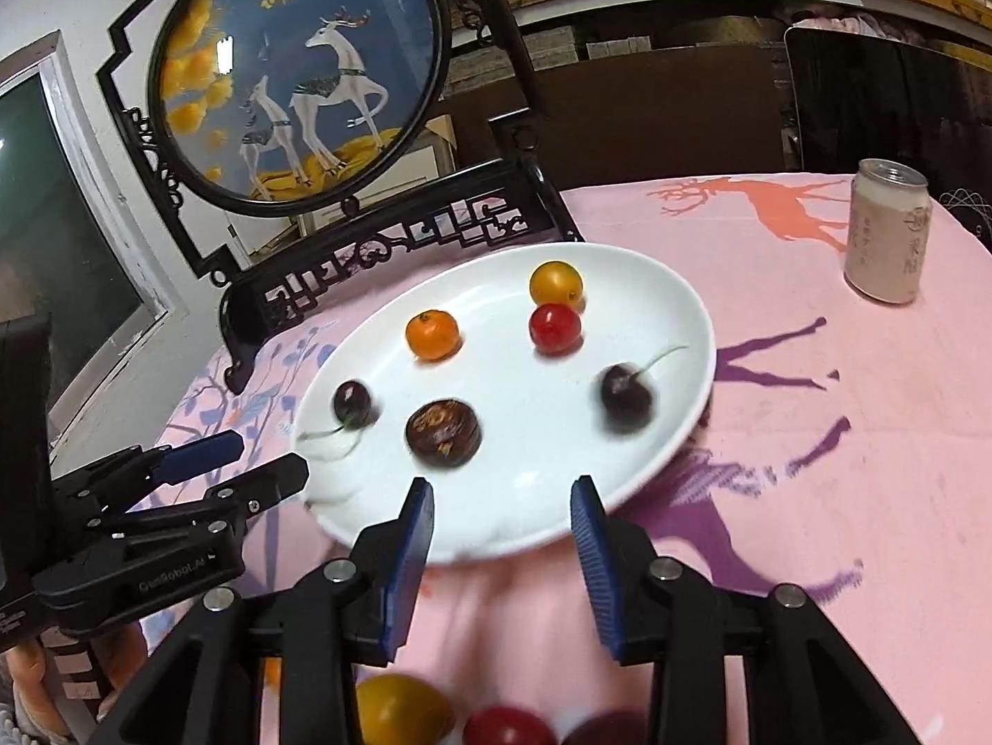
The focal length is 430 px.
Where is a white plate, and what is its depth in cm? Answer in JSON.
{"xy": [505, 502], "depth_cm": 19.7}
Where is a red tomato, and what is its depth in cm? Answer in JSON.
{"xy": [555, 326], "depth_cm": 25.0}
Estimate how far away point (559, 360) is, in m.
0.26
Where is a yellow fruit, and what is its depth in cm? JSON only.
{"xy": [404, 716], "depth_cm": 11.4}
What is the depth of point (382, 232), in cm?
39.7
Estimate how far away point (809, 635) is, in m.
0.05
